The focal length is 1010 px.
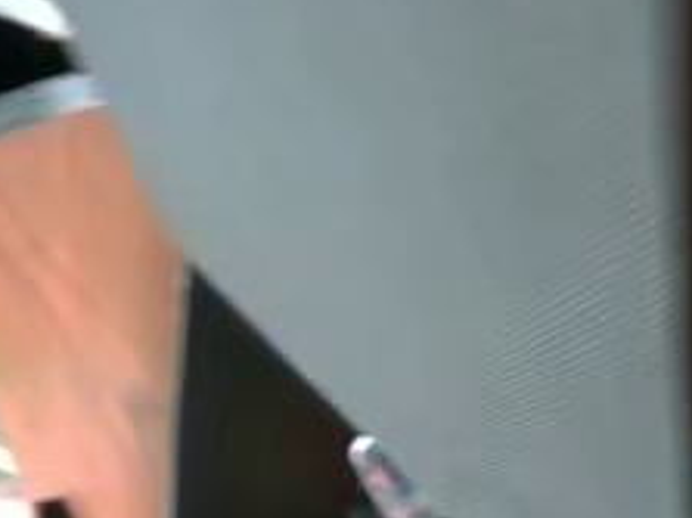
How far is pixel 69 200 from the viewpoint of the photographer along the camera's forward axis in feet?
2.162

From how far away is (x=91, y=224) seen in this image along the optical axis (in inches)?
24.77

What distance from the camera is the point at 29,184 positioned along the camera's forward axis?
740mm

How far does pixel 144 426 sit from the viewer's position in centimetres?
59.9

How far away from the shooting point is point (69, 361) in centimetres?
70.8

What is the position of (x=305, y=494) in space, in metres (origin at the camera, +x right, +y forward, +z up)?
(-0.014, 0.365, -0.086)

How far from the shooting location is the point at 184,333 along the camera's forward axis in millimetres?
308

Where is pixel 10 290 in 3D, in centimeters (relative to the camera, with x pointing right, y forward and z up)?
(-26.6, 82.9, -2.6)

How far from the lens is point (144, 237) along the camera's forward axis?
1.831 ft

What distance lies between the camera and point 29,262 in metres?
0.769

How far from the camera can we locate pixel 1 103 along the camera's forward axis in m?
0.282
